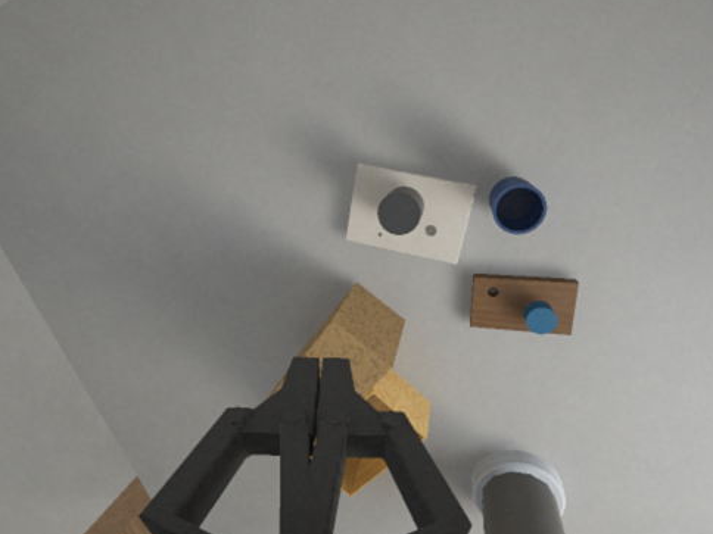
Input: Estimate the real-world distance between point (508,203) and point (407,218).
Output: 4 inches.
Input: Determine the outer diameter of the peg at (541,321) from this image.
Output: 1 inch.
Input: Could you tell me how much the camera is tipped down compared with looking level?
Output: 68 degrees.
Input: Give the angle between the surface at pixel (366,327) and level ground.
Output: 90 degrees.
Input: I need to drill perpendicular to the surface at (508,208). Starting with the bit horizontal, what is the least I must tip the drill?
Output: 89 degrees.
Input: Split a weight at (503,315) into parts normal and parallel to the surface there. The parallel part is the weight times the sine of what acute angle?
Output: 0 degrees.
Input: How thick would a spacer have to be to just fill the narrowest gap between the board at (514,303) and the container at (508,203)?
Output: 2 inches.
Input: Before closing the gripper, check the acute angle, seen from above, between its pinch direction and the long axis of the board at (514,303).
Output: 2 degrees.
